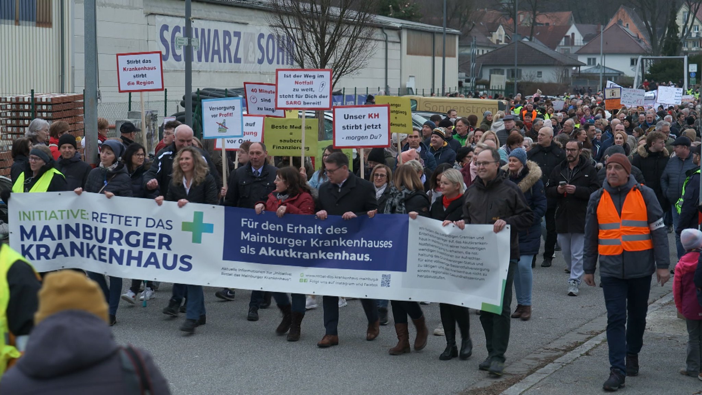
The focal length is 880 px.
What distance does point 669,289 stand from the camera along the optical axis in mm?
11016

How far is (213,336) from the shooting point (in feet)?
27.5

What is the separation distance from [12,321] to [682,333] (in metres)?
6.70

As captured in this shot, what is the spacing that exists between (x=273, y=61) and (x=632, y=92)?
19984 millimetres

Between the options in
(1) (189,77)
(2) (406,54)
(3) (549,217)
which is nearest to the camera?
(3) (549,217)

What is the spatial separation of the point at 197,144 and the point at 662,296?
593 cm

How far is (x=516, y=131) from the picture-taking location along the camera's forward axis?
40.1 ft

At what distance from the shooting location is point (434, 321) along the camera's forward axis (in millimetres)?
9281

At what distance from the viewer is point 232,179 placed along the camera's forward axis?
9.25m

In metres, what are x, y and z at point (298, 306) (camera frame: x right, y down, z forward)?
(-0.49, 1.03, 8.27)

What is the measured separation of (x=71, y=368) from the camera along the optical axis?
2.86 meters

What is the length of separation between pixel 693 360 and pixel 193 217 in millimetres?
4703

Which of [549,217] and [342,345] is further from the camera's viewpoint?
[549,217]

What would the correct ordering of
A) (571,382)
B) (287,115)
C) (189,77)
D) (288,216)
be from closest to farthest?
1. (571,382)
2. (288,216)
3. (287,115)
4. (189,77)

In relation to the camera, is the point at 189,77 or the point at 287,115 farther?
the point at 189,77

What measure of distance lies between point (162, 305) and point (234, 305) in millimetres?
789

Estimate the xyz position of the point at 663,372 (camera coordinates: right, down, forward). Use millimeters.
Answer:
(2584, 1444, 7254)

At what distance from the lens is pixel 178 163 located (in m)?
8.66

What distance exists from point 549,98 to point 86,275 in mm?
34554

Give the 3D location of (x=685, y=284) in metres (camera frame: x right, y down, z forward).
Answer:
(2.67, 0.70, 7.01)

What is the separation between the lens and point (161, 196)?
8609 millimetres

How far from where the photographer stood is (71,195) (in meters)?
8.70

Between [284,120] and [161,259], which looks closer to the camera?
[161,259]
